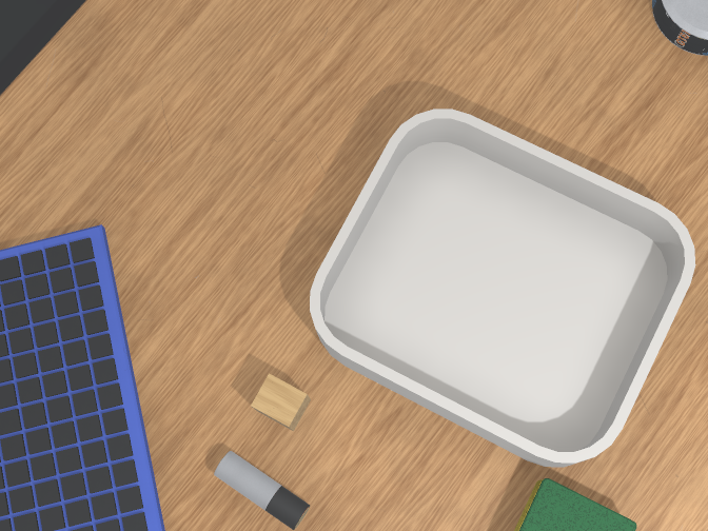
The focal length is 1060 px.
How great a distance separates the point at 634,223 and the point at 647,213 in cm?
3.1

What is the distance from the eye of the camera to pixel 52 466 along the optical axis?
2.510ft

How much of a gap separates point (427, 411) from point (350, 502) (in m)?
0.086

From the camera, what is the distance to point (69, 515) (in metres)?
0.756

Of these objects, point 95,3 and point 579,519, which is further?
point 95,3

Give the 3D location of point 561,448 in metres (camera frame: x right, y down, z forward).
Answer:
(0.149, 0.132, 0.768)

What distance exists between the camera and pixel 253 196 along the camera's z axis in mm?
826

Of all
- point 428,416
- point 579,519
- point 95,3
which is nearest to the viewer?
point 579,519

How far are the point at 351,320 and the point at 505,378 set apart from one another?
0.121 m

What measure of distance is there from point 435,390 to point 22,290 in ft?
1.042

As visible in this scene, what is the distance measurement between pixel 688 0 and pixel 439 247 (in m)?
0.267

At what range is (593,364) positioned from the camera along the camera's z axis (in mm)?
782

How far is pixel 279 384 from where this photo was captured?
0.755 m

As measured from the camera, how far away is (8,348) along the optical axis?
790 millimetres

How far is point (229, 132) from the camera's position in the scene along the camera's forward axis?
83.9 cm

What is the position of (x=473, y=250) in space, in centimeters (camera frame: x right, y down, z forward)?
(9.0, -1.2, 80.6)

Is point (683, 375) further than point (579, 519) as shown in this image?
Yes

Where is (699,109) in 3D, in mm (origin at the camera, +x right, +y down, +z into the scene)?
(268, -121, 829)

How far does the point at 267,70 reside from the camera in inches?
33.48

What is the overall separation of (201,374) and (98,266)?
0.373 ft

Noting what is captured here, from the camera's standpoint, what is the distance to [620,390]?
76.6cm

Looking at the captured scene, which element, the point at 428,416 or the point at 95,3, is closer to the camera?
the point at 428,416

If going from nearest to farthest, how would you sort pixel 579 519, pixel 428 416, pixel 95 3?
pixel 579 519 → pixel 428 416 → pixel 95 3
